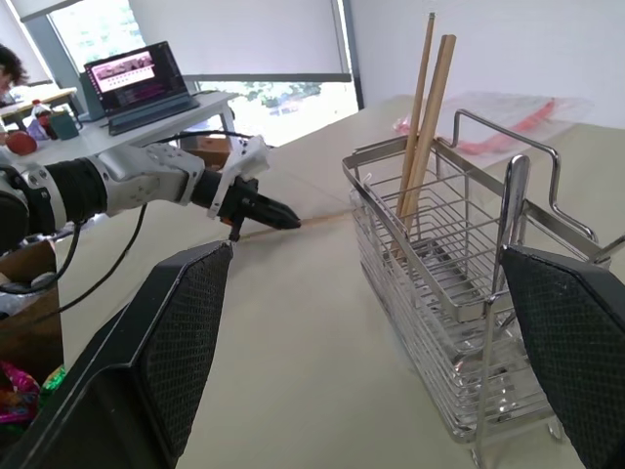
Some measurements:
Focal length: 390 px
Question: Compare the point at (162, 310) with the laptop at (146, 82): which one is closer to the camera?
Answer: The nearer one is the point at (162, 310).

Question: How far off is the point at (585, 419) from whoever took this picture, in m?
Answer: The camera is 0.069 metres from the point at (585, 419).

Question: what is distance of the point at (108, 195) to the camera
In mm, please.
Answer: Estimated at 391 millimetres.

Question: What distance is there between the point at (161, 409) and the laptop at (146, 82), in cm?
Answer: That's roughly 163.2 centimetres.

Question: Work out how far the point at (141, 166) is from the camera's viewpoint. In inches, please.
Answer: Roughly 16.2 inches from the viewpoint.

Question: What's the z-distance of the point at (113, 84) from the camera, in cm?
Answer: Estimated at 142.4 centimetres.

